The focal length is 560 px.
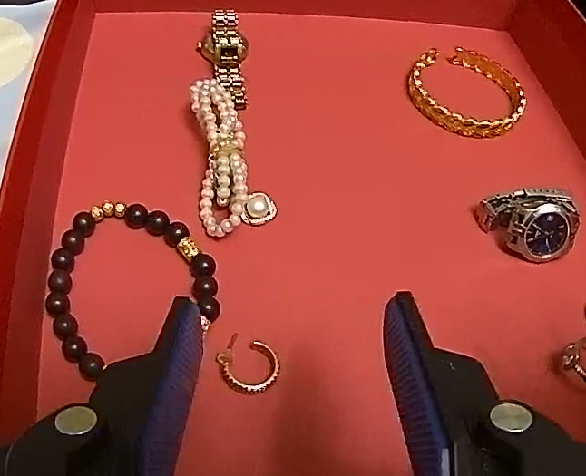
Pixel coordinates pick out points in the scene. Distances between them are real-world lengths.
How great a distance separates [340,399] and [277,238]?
0.200 feet

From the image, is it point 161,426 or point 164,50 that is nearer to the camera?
point 161,426

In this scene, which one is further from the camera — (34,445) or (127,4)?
(127,4)

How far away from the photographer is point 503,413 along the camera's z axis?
8.1 centimetres

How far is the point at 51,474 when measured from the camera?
0.225 ft

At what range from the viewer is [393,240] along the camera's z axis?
0.204 m

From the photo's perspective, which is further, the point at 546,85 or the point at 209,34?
the point at 546,85

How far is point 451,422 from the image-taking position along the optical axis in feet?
0.276

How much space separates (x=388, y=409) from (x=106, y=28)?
21.0 cm

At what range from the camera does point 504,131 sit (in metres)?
0.244

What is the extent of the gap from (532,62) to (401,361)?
23.4 centimetres

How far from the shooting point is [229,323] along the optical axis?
0.579ft

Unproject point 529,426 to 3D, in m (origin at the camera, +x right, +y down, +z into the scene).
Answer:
(0.036, 0.030, 0.078)

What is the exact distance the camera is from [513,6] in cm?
28.1

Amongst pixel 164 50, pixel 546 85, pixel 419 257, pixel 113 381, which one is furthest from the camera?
pixel 546 85

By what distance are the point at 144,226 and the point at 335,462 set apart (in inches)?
3.97

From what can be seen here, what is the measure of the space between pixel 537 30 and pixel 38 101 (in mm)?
248

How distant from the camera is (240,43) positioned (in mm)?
235

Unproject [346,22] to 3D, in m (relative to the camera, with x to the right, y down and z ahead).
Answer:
(0.028, -0.111, 0.276)

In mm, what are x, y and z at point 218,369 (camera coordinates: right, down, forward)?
(-23, 40, 168)

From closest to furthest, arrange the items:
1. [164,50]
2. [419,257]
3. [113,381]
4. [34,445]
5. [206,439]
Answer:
[34,445], [113,381], [206,439], [419,257], [164,50]

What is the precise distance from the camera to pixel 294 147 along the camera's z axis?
0.223 m

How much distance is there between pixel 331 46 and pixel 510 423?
22.1cm
